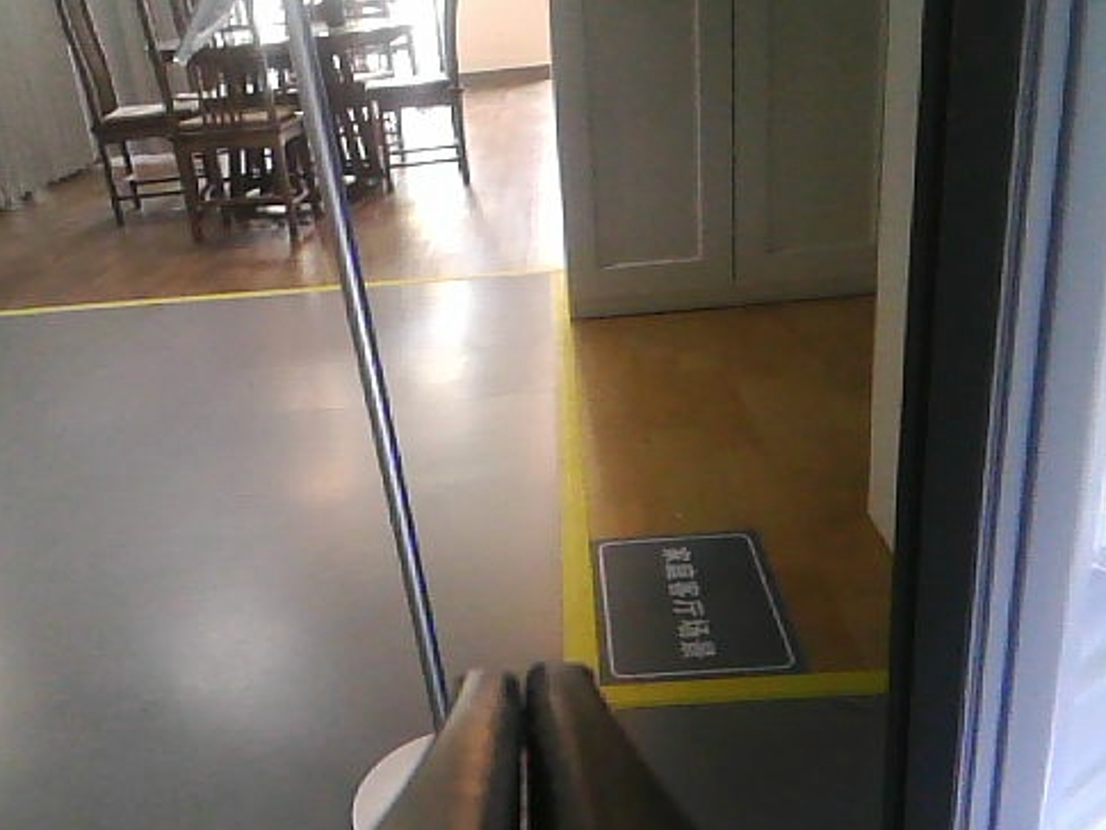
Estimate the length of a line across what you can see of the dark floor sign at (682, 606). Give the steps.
Physical size: about 29.0 cm
Edge pixels: (601, 612), (778, 600)
Size in pixels = sqrt((778 - 601)^2 + (612 - 600)^2) = 177 px
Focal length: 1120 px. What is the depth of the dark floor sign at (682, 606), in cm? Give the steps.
Depth = focal length * physical size / size in pixels = 1120 * 29.0 / 177 = 183.5 cm
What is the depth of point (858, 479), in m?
2.17
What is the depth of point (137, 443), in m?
2.76
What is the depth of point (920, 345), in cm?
60.6
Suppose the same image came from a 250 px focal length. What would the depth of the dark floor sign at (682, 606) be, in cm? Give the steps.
Depth = focal length * physical size / size in pixels = 250 * 29.0 / 177 = 41.0 cm
